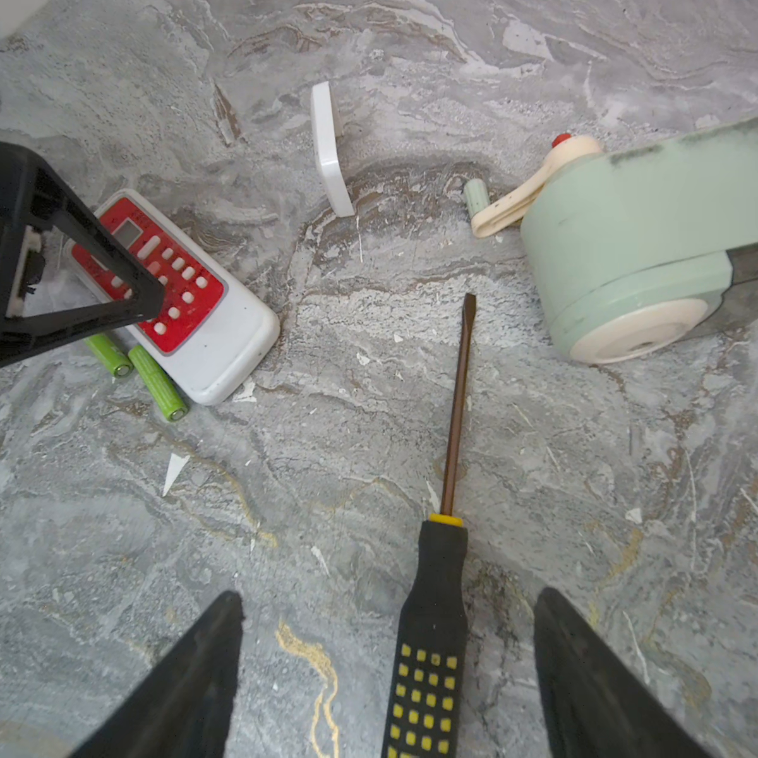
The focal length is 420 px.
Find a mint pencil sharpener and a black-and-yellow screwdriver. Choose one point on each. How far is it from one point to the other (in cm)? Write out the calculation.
Mint pencil sharpener: pixel (676, 242), depth ≈ 14.0 cm
Black-and-yellow screwdriver: pixel (456, 407), depth ≈ 18.6 cm
Difference across the image ≈ 8.6 cm
Depth difference = 18.6 - 14.0 = 4.6 cm
Straight-line distance = sqrt(difference across the image^2 + depth difference^2) = sqrt(8.6^2 + 4.6^2) = 9.8 cm
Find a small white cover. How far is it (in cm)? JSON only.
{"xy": [331, 151], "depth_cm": 20.1}
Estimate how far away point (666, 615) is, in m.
0.159
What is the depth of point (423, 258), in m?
0.217
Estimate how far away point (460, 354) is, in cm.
19.5
